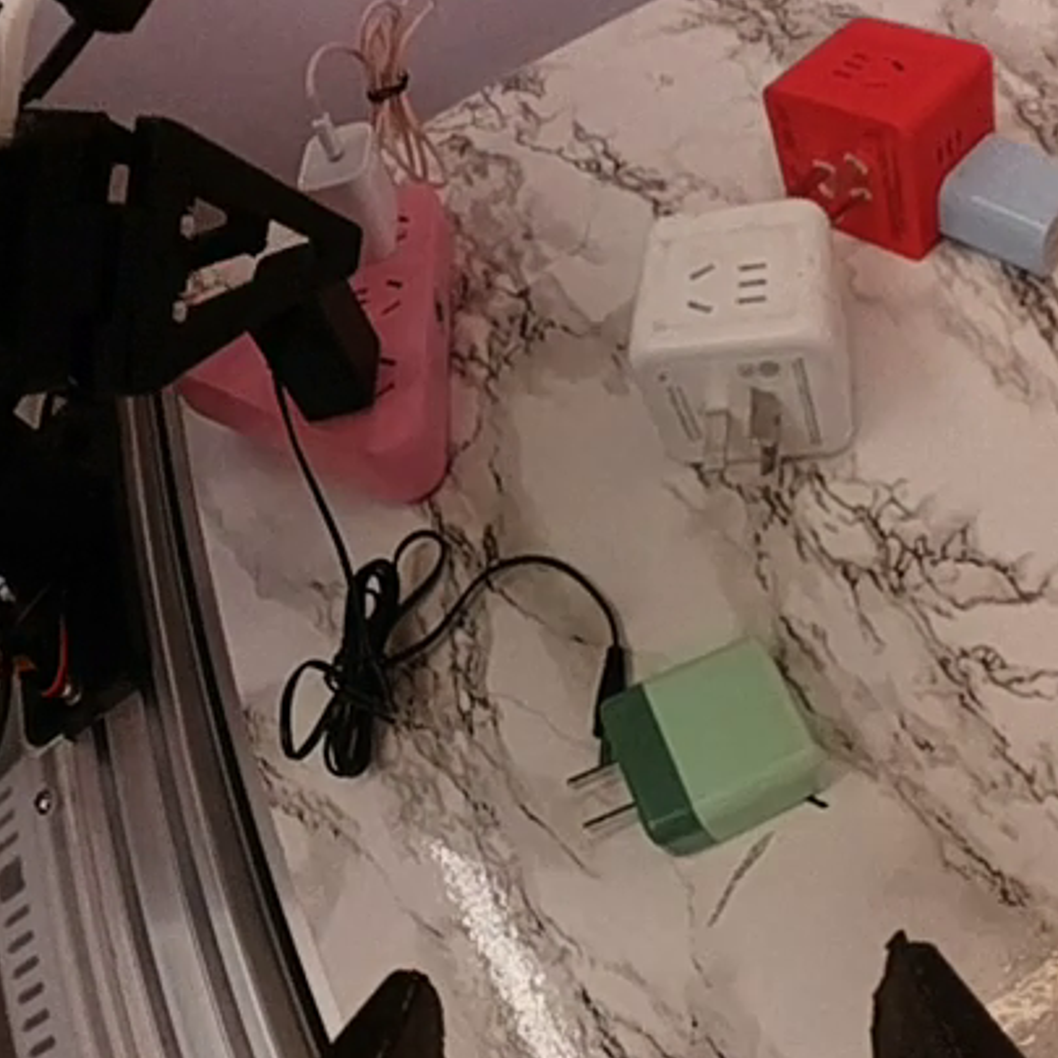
In this photo, the way the white charger plug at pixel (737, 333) must go, left or right, to reach the pink power strip is left.
Sliding the pink power strip over to the red cube adapter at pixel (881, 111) would move it in the image in this vertical direction: up.
Horizontal move in the image needed to bring the red cube adapter to the pink power strip: left.
The vertical direction in the picture that takes the white charger plug to the red cube adapter is up.
